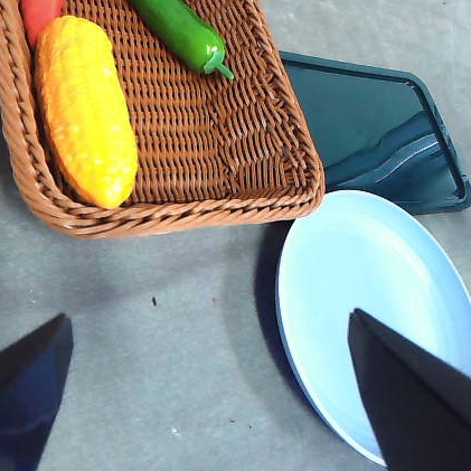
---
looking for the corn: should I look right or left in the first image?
left

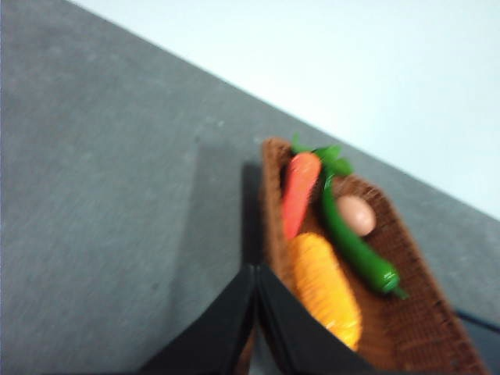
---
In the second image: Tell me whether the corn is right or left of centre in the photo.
right

